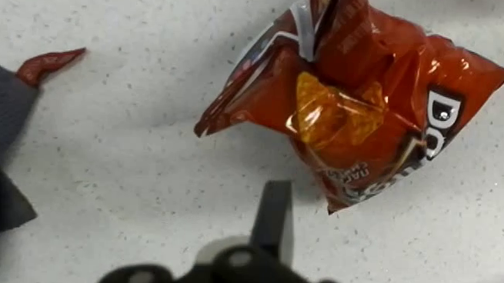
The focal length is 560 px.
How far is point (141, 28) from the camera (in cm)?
30.6
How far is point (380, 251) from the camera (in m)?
0.381
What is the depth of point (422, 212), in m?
0.370
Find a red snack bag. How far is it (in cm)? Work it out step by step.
Location: (379, 89)
Edges: (259, 36), (432, 159)
Size in pixels = √((432 − 259)² + (159 − 36)²) = 212 px
Real size ≈ 10.2 cm
Depth = focal length × real size / size in pixels = 560 × 10.2 / 212 = 26.9 cm
